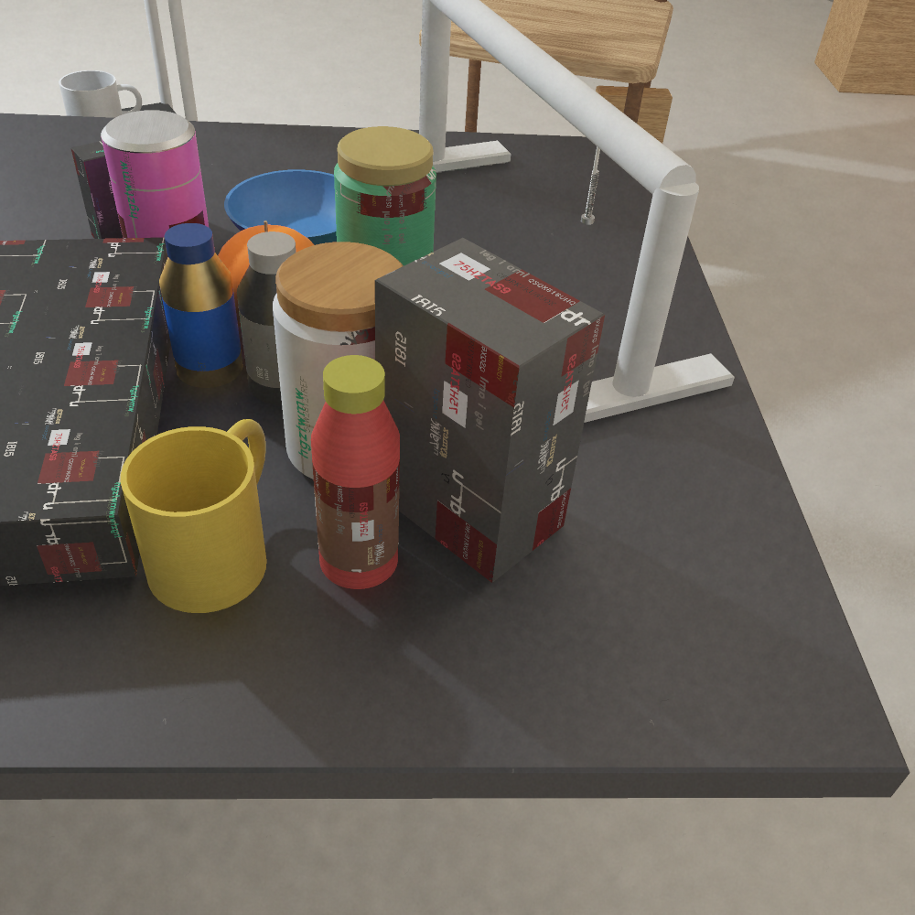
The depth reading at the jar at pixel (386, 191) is 654 mm.
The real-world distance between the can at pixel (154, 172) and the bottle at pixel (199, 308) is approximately 131 mm.
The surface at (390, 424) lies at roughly 470 mm from the camera.
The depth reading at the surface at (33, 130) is 931 mm.
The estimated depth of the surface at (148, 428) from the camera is 585 mm.
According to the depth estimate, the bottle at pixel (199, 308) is 607 mm from the camera.
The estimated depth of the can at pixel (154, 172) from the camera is 665 mm.
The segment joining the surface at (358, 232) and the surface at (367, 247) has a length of 142 mm.
